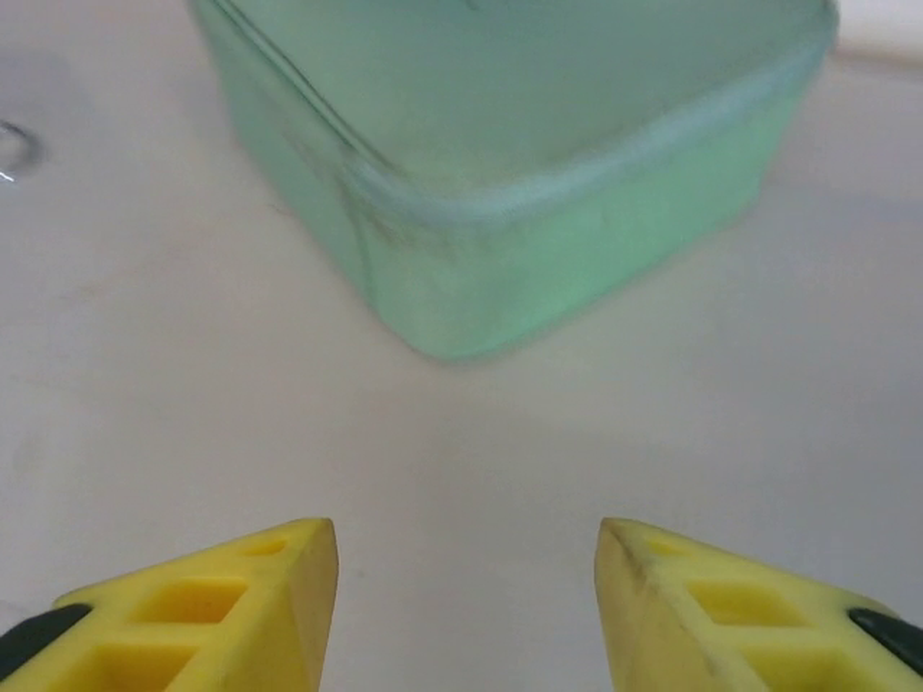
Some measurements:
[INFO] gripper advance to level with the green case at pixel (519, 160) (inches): 4.8
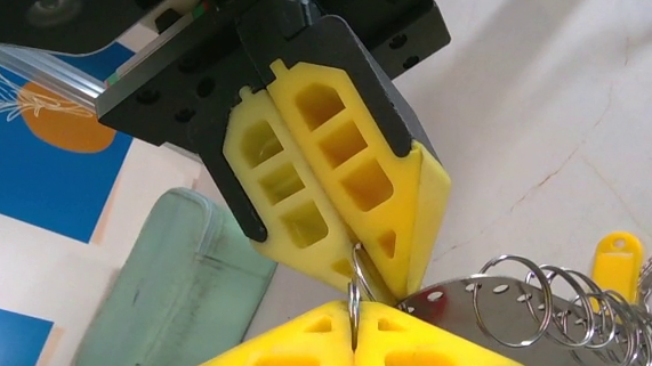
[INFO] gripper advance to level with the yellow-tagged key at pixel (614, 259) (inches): 4.1
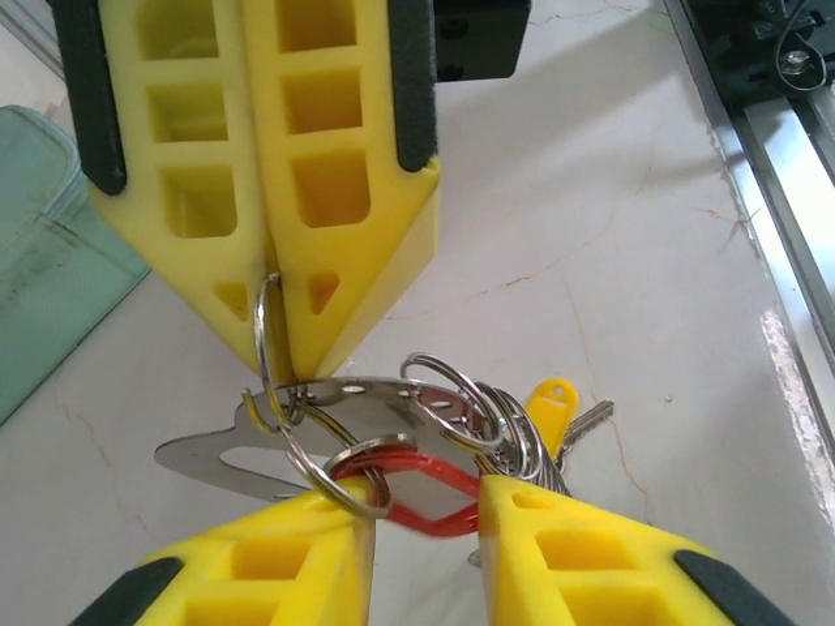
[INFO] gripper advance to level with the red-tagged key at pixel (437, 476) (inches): 0.4
